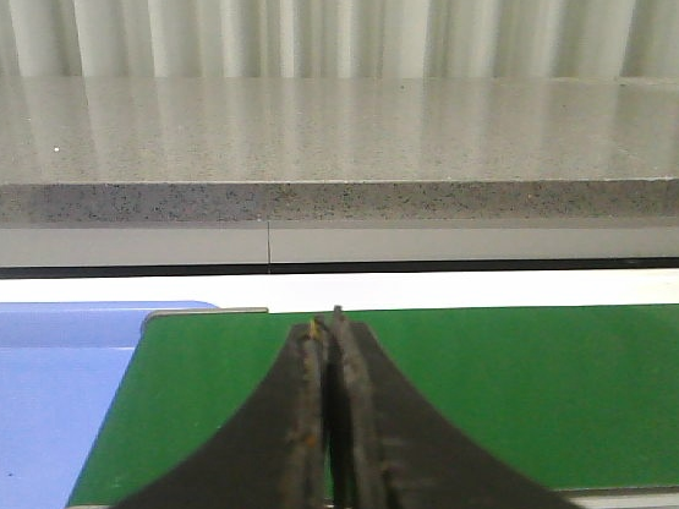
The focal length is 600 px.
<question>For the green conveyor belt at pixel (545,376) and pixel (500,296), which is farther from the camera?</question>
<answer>Pixel (500,296).</answer>
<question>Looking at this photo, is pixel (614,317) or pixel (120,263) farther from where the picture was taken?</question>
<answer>Pixel (120,263).</answer>
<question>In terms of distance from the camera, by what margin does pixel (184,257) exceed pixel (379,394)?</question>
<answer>0.466 meters.</answer>
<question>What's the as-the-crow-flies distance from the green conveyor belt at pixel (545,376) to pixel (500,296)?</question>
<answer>0.210 meters.</answer>
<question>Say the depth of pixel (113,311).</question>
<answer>0.442 meters.</answer>
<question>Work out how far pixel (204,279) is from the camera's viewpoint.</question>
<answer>0.548 meters.</answer>
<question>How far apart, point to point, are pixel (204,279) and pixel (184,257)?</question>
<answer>0.029 meters.</answer>
